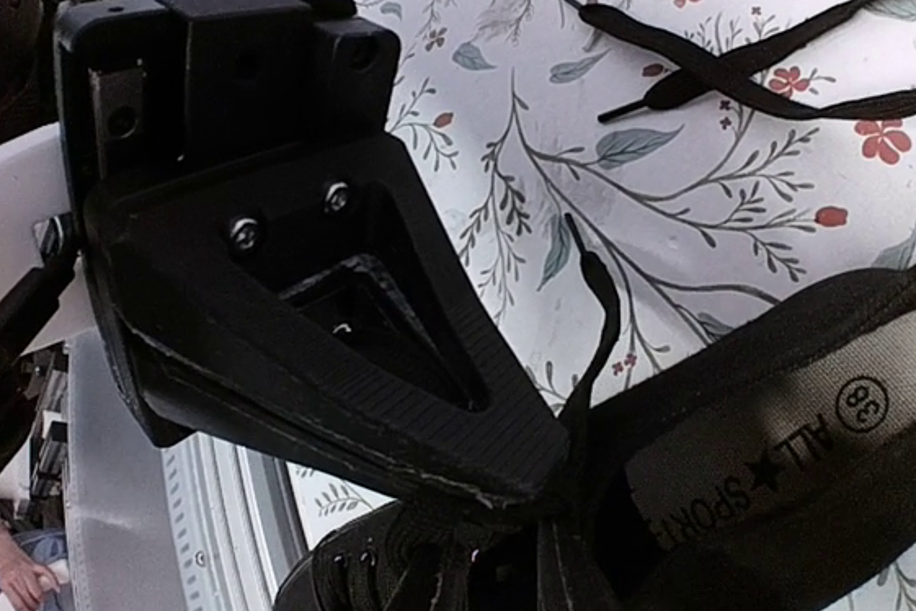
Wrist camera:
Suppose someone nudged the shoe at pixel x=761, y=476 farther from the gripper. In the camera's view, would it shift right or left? right
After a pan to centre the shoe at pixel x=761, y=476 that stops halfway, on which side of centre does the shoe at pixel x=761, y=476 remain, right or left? right
